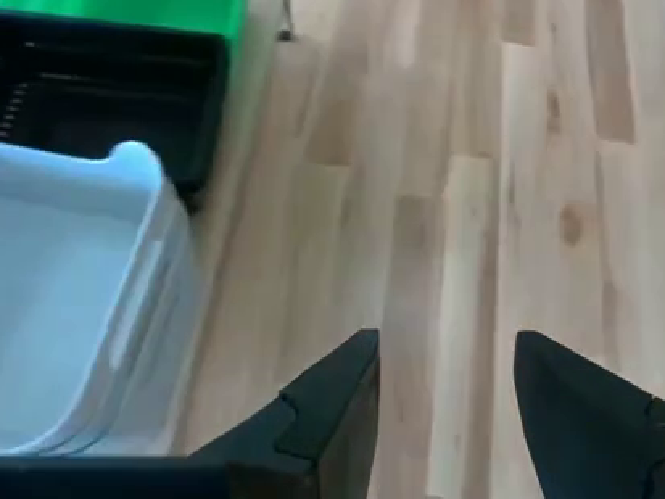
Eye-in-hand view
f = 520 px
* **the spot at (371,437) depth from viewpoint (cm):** 9
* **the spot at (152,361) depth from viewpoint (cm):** 27
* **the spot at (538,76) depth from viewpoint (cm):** 49
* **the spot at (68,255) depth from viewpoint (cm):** 36
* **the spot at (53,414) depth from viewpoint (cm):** 33
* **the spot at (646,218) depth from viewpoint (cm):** 42
